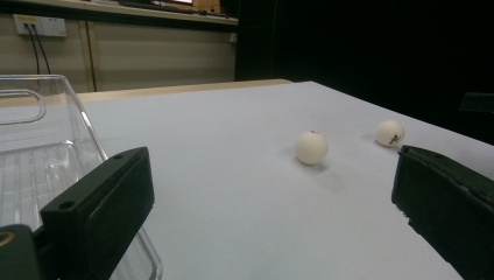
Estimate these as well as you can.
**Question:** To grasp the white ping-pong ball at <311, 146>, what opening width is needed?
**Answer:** Looks like 0.036 meters.

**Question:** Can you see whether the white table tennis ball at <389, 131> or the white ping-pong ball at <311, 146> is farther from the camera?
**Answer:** The white table tennis ball.

